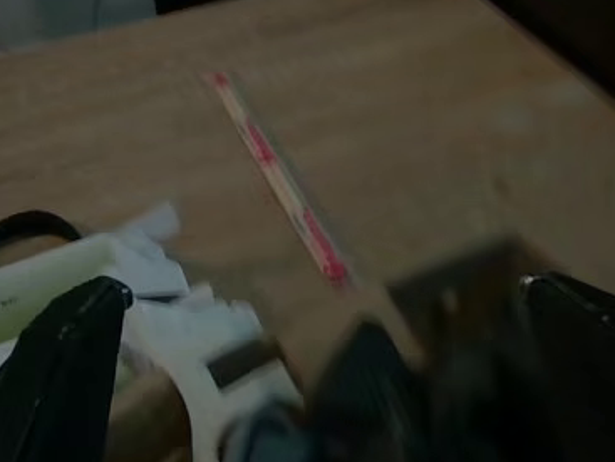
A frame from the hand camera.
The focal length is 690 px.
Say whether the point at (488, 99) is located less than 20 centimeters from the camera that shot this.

No.

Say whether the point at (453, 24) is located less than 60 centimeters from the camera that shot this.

Yes.

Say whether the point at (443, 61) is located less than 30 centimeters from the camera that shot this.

No.

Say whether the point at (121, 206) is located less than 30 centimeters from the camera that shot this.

No.

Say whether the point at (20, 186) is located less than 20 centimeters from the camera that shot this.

No.

